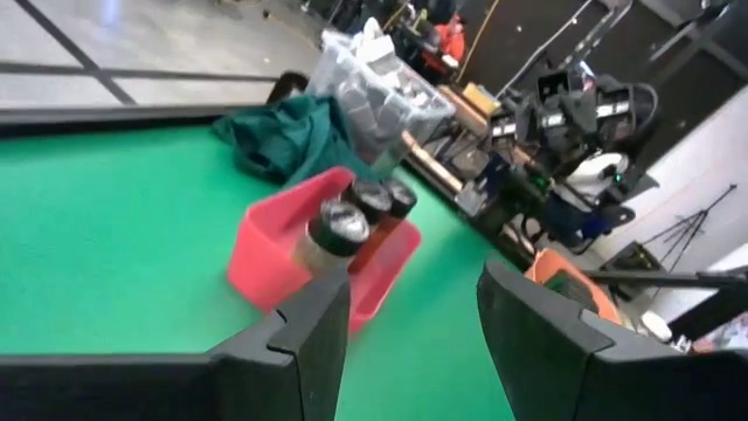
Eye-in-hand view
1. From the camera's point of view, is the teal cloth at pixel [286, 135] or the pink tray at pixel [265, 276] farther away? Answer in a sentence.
Comparing the pink tray at pixel [265, 276] with the teal cloth at pixel [286, 135], the object at greater depth is the teal cloth.
